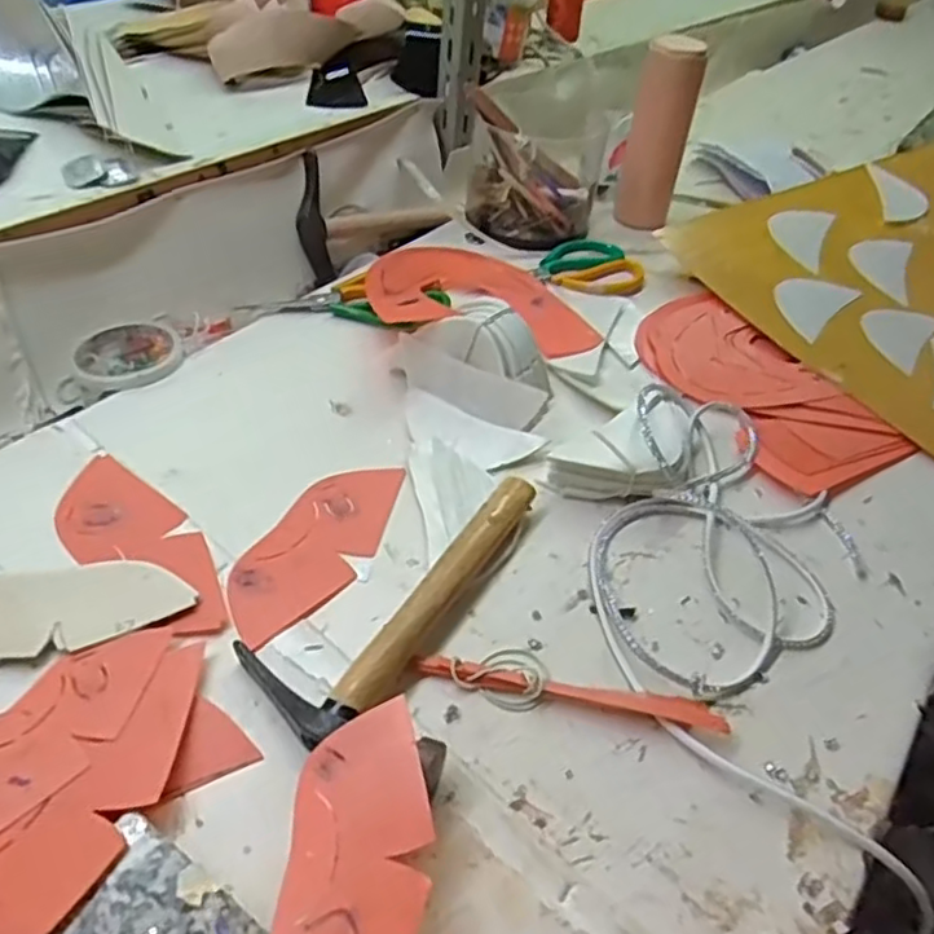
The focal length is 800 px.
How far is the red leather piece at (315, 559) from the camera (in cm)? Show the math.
Endpoints: (404, 469), (239, 638)
True span ≈ 15.9 cm
Span in the image = √((404 − 239)² + (638 − 469)²) = 236 px
Depth = focal length × true span / span in the image = 800 × 15.9 / 236 = 53.9 cm
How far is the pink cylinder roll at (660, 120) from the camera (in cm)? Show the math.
Endpoints: (683, 35), (634, 229)
True span ≈ 21.8 cm
Span in the image = √((683 − 634)² + (229 − 35)²) = 200 px
Depth = focal length × true span / span in the image = 800 × 21.8 / 200 = 87.2 cm
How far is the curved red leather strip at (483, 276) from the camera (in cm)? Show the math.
Endpoints: (366, 280), (599, 333)
True span ≈ 22.8 cm
Span in the image = √((599 − 366)² + (333 − 280)²) = 239 px
Depth = focal length × true span / span in the image = 800 × 22.8 / 239 = 76.3 cm
